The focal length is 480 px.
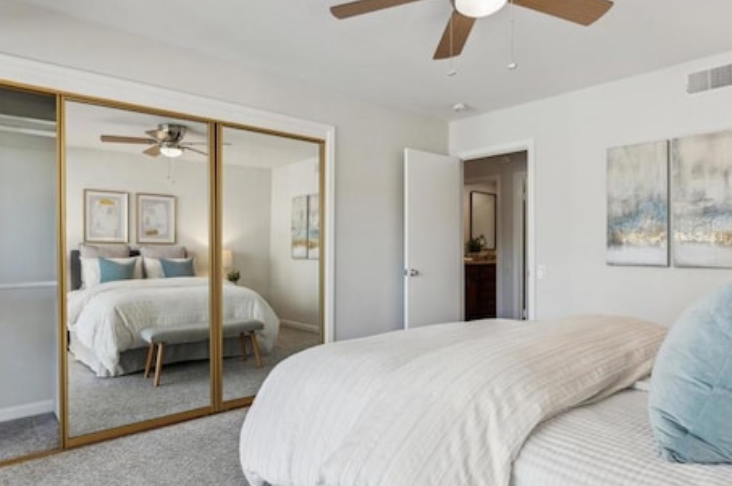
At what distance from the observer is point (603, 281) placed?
3.85 metres

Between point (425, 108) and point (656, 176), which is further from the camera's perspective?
point (425, 108)

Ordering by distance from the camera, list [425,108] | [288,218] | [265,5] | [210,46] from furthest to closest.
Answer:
1. [425,108]
2. [288,218]
3. [210,46]
4. [265,5]

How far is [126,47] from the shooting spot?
296cm

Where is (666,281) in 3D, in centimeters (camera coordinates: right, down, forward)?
(213, 28, 353)

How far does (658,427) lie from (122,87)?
313cm

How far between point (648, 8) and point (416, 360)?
8.08 ft

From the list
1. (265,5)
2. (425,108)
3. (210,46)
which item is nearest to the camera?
(265,5)

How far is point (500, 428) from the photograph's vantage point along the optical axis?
119cm

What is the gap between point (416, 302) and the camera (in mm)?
4388

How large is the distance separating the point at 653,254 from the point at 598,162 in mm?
821

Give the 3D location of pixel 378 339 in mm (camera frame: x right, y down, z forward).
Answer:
(50, 408, 2027)

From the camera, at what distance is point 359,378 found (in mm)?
1568

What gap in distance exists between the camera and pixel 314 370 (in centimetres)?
174

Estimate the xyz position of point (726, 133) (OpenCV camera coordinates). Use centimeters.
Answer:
(235, -72, 328)

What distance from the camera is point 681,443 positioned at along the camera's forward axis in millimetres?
1057

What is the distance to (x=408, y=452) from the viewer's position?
1.16 m

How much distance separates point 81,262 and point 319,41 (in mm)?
1999

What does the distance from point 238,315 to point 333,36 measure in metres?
2.01

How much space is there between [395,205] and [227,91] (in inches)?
70.8

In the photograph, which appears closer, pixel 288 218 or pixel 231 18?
pixel 231 18

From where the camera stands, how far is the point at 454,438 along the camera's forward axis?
1176 millimetres

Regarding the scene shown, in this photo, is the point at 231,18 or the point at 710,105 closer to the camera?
the point at 231,18
